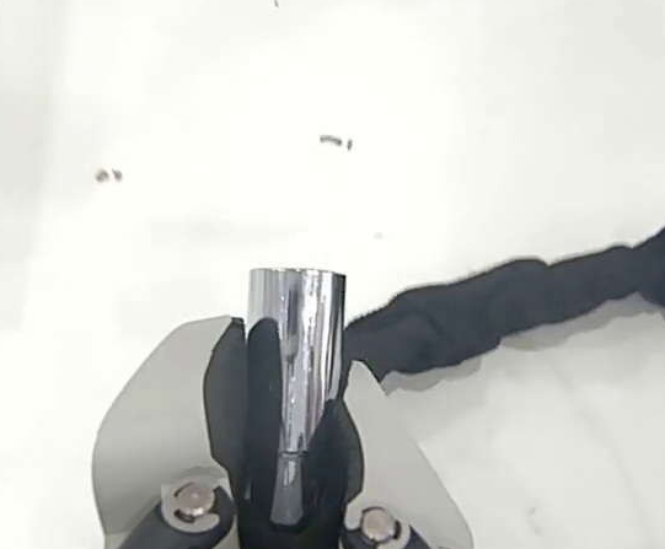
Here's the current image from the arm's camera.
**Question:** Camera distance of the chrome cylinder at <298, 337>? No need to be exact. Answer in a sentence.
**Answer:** The chrome cylinder at <298, 337> is at a depth of 11 cm.

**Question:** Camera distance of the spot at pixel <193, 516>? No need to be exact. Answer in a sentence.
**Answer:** The spot at pixel <193, 516> is at a depth of 8 cm.

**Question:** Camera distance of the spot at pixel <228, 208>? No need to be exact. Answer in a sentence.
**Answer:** The spot at pixel <228, 208> is at a depth of 20 cm.

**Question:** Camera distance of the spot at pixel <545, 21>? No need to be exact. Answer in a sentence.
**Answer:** The spot at pixel <545, 21> is at a depth of 26 cm.

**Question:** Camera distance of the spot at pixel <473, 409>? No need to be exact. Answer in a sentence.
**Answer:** The spot at pixel <473, 409> is at a depth of 17 cm.

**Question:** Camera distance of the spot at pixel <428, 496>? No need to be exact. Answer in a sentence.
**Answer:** The spot at pixel <428, 496> is at a depth of 9 cm.

